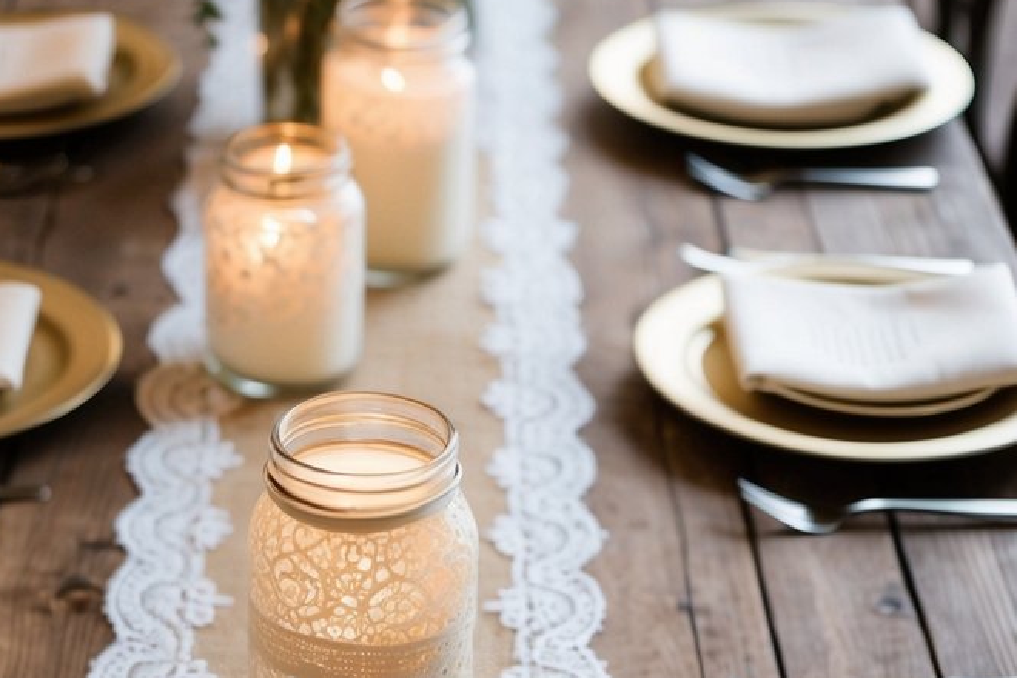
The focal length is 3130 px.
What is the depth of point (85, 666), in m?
1.597
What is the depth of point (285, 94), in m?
1.981
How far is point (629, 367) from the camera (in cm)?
182.0
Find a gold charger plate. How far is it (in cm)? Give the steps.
Pixel: (889, 124)
Endpoints: (590, 74), (970, 100)
Span in pixels = √((970 - 590)² + (100 - 74)²) = 381 px
Actual span ≈ 25.3 cm
Distance = focal length × actual span / span in pixels = 3130 × 25.3 / 381 = 207.8 cm
